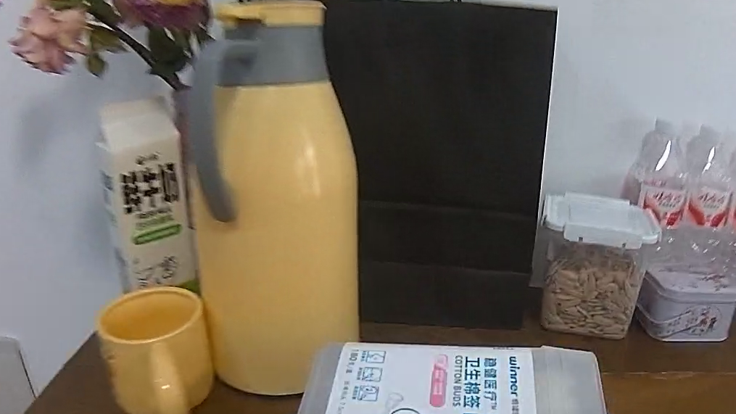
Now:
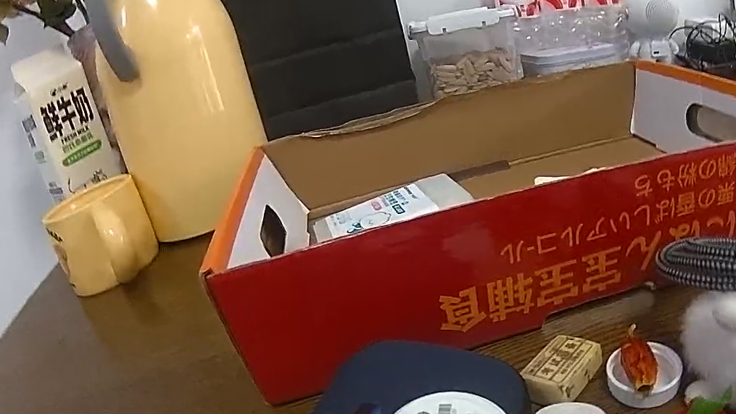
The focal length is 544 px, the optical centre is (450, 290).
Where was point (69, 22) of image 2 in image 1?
[180, 74]
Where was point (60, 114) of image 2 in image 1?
[142, 187]
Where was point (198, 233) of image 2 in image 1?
[257, 392]
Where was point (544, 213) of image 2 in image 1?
out of view
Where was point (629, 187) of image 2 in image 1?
out of view
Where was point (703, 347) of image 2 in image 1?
out of view
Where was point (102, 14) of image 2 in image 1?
[207, 141]
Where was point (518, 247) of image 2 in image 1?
out of view
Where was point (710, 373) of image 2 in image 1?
out of view
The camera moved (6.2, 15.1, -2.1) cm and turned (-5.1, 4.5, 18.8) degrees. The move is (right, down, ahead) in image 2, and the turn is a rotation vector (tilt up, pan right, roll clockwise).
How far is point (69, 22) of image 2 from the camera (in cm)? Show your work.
Same point in image 1: (180, 74)
Lens distortion: too large to triangulate
Depth by eye: about 44.4 cm
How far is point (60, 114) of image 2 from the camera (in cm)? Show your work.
Same point in image 1: (142, 187)
Lens distortion: too large to triangulate
Depth by eye: about 43.2 cm
